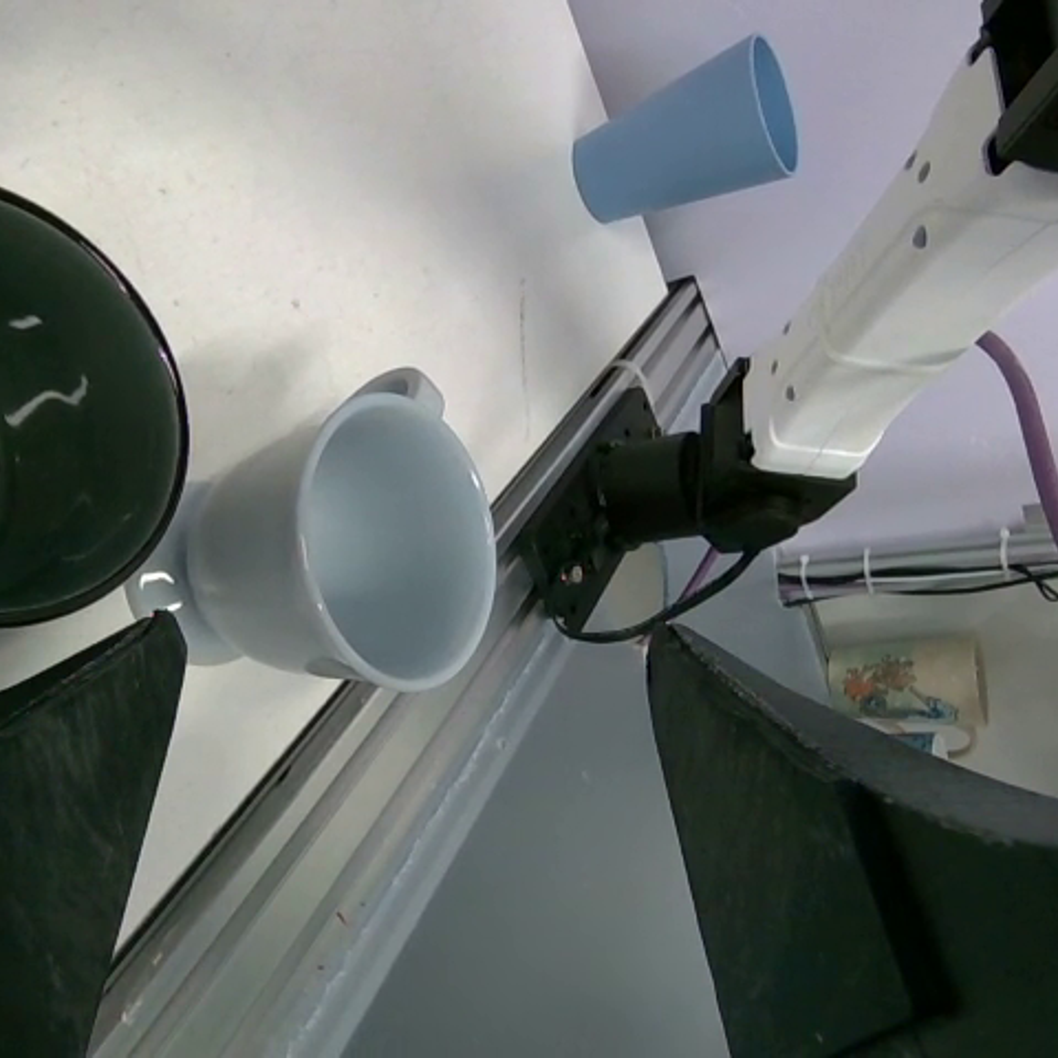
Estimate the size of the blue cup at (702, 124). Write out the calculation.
Physical size ≈ 14.3 cm
Edge pixels: (573, 160), (790, 101)
Size in pixels = sqrt((790 - 573)^2 + (160 - 101)^2) = 225 px
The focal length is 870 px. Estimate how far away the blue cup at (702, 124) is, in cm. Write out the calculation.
Distance = focal length * physical size / size in pixels = 870 * 14.3 / 225 = 55.3 cm
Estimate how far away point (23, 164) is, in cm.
27.1
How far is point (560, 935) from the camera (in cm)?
45.2
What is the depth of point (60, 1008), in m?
0.10
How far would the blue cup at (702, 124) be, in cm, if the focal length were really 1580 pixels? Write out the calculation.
Distance = focal length * physical size / size in pixels = 1580 * 14.3 / 225 = 100.4 cm
